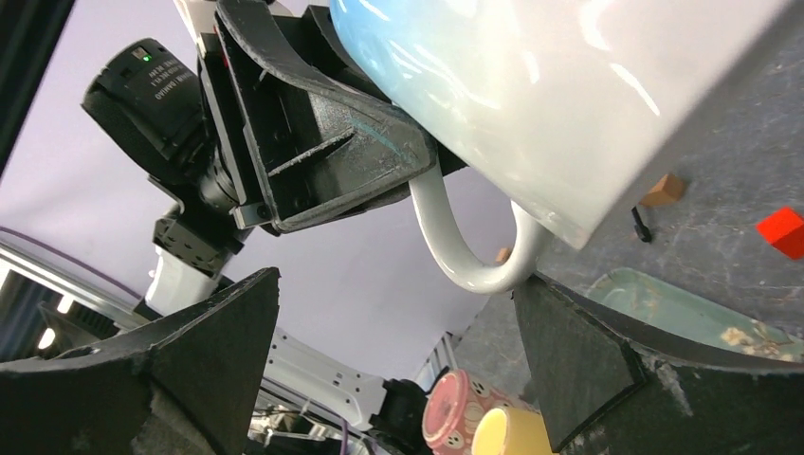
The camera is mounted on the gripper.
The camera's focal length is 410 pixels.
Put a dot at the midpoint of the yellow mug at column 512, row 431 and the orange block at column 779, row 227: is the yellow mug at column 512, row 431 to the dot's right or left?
Left.

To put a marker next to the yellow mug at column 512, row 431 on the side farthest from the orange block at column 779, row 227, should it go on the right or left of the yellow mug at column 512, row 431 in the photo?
Left.

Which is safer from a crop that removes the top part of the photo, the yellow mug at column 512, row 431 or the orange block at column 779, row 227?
The yellow mug.

